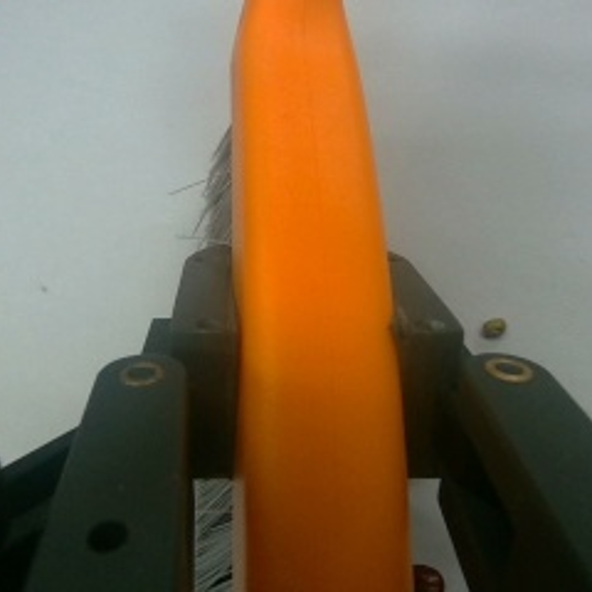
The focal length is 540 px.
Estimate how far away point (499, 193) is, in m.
0.135
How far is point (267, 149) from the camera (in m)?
0.078
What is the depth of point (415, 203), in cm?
14.1
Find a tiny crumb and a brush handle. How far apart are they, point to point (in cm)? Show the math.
Tiny crumb: at (494, 326), depth: about 12.2 cm
Brush handle: at (321, 462), depth: about 6.7 cm
Gap in the image plane: about 4.9 cm
Depth gap = 12.2 - 6.7 = 5.5 cm
Straight-line distance = sqrt(gap in the image plane^2 + depth gap^2) = sqrt(4.9^2 + 5.5^2) = 7.4 cm
